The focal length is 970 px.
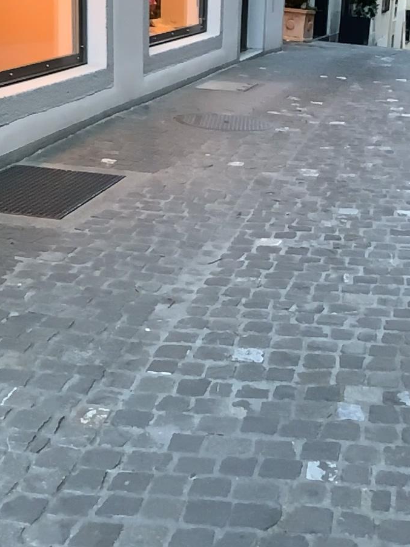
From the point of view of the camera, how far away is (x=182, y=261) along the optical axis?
3876 millimetres

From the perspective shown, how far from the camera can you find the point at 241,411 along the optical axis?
8.76ft

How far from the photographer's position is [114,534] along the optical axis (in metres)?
2.14

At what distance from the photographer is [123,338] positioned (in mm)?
3142

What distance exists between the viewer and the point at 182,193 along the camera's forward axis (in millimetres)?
4918

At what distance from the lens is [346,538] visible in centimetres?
208

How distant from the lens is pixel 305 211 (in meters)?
4.60

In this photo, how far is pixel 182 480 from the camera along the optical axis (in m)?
2.35

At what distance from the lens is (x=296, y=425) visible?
2.59m
